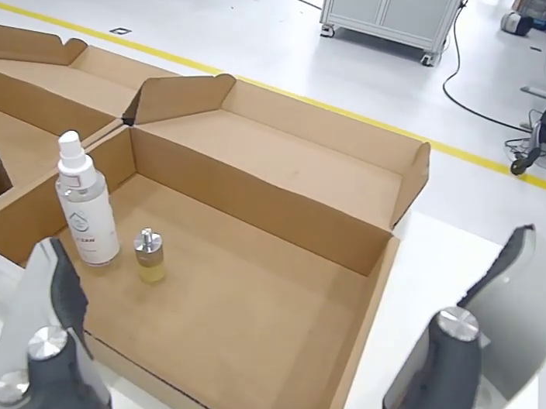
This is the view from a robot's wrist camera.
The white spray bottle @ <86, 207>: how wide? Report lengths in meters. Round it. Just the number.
0.04

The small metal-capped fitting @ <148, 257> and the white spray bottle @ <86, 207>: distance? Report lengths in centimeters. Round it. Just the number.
7

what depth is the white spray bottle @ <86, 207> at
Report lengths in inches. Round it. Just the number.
12

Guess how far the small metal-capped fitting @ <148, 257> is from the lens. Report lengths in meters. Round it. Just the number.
0.34

